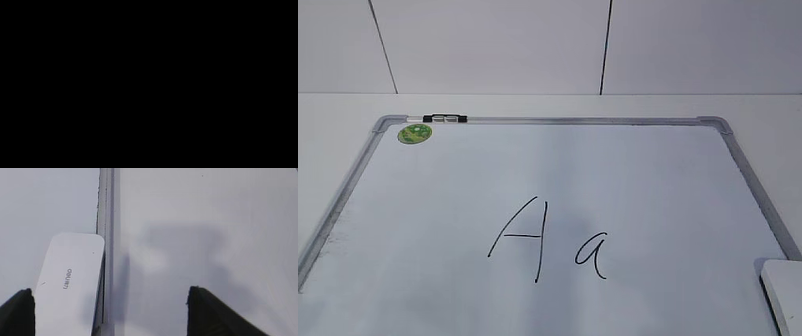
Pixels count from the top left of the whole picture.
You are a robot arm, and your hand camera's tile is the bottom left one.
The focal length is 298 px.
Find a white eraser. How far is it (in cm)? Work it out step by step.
Position in the image: (69, 291)
Edge pixels: (36, 290), (98, 296)
Size in the image = √((98 − 36)² + (296 − 290)²) = 62 px
Real size ≈ 6.3 cm
Depth = focal length × real size ÷ size in the image = 298 × 6.3 ÷ 62 = 30.3 cm
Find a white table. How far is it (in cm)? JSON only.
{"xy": [208, 201], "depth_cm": 41.1}
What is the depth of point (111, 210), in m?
0.394
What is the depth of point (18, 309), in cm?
10.1
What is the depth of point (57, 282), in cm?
30.2
